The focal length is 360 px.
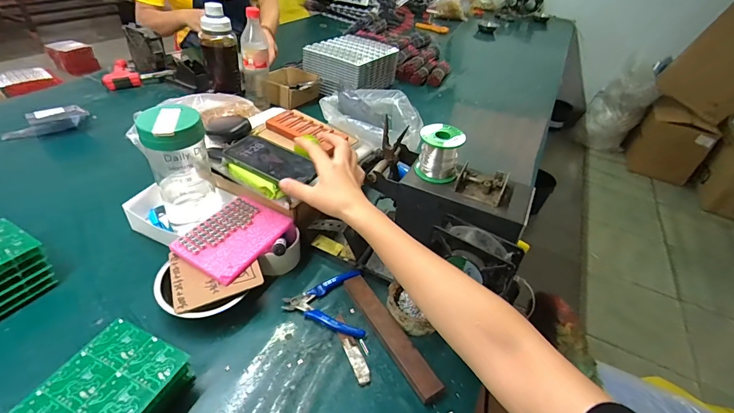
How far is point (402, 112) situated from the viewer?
0.701 m

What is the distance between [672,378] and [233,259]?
1.677m

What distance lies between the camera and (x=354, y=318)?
52.1 cm

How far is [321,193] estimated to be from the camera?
1.531ft

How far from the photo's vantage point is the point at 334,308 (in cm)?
53.2

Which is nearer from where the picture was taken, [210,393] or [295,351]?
[210,393]

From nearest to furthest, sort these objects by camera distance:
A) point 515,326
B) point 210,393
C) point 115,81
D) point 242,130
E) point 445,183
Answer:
point 515,326 < point 210,393 < point 445,183 < point 242,130 < point 115,81

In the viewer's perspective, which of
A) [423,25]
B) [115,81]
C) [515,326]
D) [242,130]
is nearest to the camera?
[515,326]

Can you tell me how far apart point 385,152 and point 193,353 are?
39.3 cm

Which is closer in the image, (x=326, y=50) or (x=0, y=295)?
(x=0, y=295)

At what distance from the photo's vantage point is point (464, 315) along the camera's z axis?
35.8cm

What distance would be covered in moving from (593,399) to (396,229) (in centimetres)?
23.6

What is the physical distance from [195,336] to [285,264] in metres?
0.155

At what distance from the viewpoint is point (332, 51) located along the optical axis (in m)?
1.164

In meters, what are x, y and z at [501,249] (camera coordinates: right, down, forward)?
(0.182, 0.059, 0.494)

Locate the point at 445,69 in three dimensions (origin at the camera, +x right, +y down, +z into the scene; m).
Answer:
(0.322, -0.563, 1.500)

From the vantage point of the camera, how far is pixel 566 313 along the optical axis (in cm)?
94.3

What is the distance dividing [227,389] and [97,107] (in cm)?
94.1

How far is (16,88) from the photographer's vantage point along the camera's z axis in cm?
206.0

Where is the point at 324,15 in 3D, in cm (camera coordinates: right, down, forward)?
(-25.9, -116.0, 221.3)

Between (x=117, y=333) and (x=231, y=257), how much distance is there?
0.154m

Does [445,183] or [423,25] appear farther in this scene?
[423,25]

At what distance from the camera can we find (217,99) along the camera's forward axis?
0.772 metres
